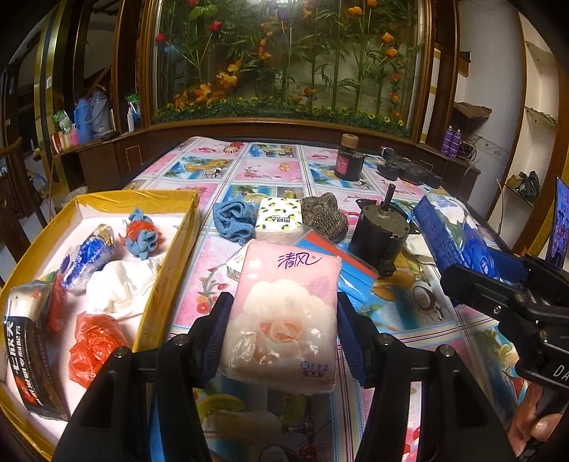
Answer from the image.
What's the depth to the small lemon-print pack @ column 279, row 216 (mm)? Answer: 253 millimetres
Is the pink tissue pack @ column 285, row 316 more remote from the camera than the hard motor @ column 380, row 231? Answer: nope
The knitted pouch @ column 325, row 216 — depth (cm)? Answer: 23.8 centimetres
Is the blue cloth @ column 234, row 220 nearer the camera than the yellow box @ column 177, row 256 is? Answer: nope
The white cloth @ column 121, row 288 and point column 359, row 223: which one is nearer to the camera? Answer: the white cloth @ column 121, row 288
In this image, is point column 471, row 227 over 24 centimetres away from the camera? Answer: nope
